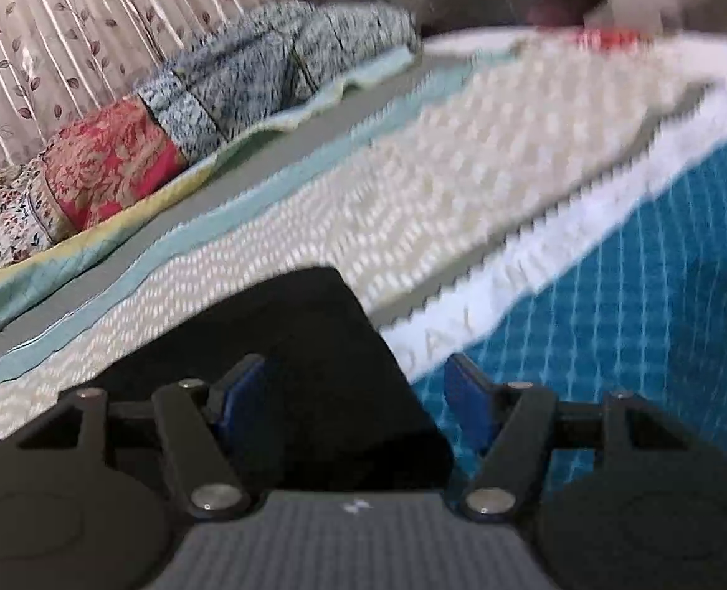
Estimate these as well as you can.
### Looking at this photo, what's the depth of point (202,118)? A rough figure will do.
73 cm.

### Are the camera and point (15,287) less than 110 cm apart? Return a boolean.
True

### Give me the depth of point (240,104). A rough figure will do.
75 cm.

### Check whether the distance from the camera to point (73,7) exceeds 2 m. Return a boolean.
False

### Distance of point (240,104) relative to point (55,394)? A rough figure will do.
58 cm.

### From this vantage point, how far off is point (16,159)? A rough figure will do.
107 cm.

